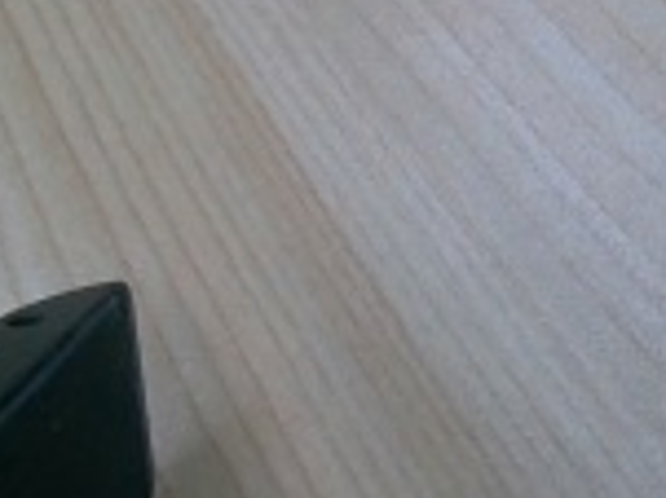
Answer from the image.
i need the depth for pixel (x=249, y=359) 10.7 cm
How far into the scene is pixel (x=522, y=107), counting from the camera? 11.8 cm
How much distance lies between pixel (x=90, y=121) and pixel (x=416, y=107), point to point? 4.1 cm
